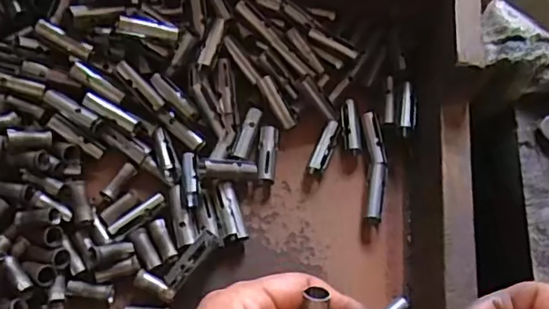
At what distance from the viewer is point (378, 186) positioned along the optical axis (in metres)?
0.350

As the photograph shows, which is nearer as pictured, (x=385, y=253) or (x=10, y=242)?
(x=10, y=242)

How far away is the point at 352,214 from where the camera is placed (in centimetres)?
35.2

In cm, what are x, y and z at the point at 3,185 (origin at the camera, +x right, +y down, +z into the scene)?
(-15.7, 1.8, 32.2)

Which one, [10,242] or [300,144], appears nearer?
[10,242]

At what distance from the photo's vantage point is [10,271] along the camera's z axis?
0.300 meters

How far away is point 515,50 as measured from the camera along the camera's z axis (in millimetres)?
359

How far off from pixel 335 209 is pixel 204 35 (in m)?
0.140

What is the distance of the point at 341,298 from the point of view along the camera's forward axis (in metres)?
0.246

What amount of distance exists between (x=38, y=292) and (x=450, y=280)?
0.218 m

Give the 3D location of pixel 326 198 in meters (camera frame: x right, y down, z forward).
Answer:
(0.033, 0.028, 0.356)

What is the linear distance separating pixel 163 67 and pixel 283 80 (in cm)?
7.9

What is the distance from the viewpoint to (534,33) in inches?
14.12

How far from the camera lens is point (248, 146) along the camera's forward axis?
35.6 cm

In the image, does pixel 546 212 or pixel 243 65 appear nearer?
pixel 546 212

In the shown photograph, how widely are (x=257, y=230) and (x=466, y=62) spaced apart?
15.6 centimetres

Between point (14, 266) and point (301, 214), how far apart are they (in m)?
0.167

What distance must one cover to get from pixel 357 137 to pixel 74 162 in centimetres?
17.8

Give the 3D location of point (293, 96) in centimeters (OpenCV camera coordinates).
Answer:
(1.3, -3.9, 37.3)

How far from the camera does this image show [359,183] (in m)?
0.360

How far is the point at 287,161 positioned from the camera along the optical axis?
365mm
